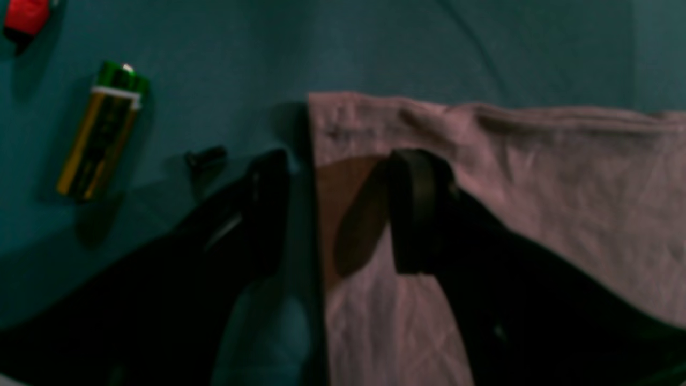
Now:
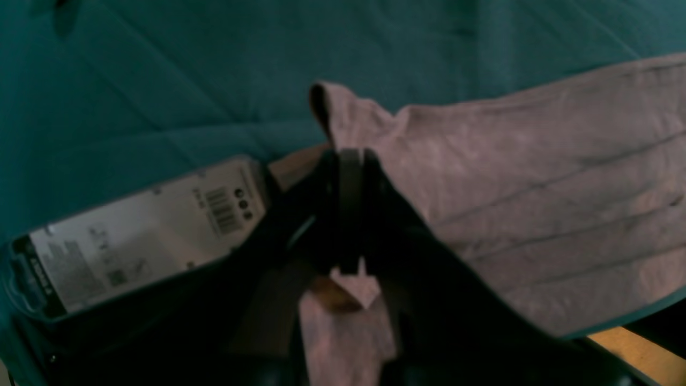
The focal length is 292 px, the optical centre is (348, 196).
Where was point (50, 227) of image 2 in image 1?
out of view
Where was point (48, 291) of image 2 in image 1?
out of view
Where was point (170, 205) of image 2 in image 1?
out of view
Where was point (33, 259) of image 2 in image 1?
out of view
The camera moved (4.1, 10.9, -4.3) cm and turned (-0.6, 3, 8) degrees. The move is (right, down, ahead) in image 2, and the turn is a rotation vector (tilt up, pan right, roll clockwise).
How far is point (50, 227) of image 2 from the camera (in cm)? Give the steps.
Match in image 1: out of view, so can't triangulate
Depth ≈ 14.7 cm
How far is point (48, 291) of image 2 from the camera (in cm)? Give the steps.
Match in image 1: out of view, so can't triangulate
Depth ≈ 14.9 cm
